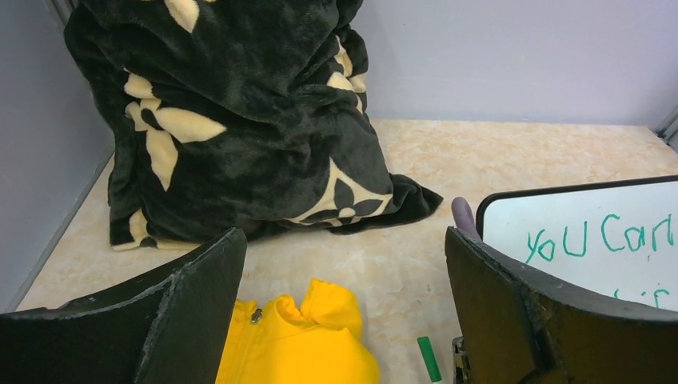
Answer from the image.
[request] Give me the range from the camera to pixel <261, 338>. A rough figure will do.
[reply] Maybe 339 mm.
[request] Give me the range from the camera to pixel <412, 246>. A rough figure will do.
[reply] Maybe 504 mm.
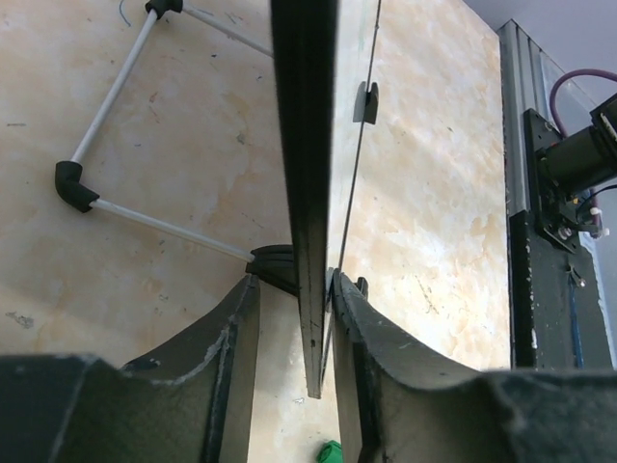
[request] Give me the range from the camera to pixel <168, 303>. A rough figure will do.
[reply] Maybe 196 mm.
[request] Give me the range from the camera to pixel <203, 330>. A rough figure will do.
[reply] Maybe 97 mm.
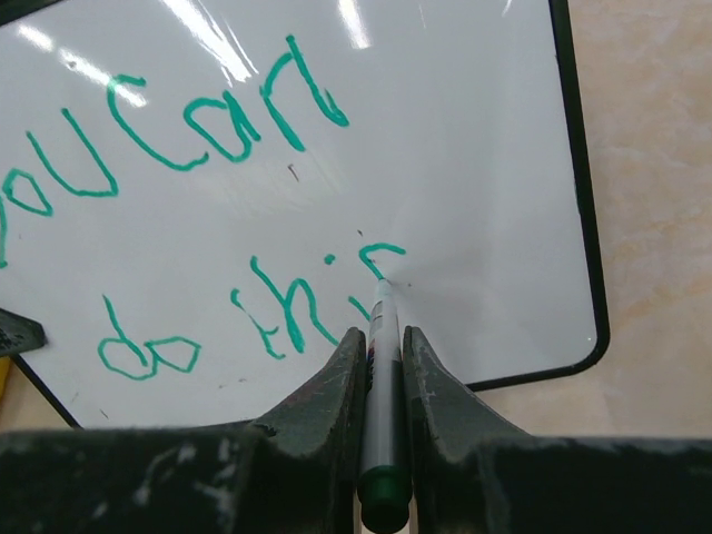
[request] Give me the range from the camera to pixel <156, 189>. A rough figure will do.
[reply] Maybe 206 mm.
[request] Give me the range from the camera to pixel <251, 183>. A rough figure will do.
[reply] Maybe 198 mm.
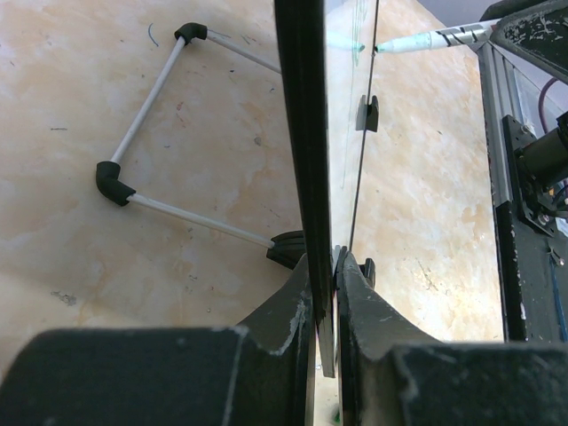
[request] Give me the range from the camera to pixel <482, 261>. A rough figure will do.
[reply] Maybe 348 mm.
[request] Give me the range from the camera to pixel <435, 177>. A rough figure will do.
[reply] Maybe 372 mm.
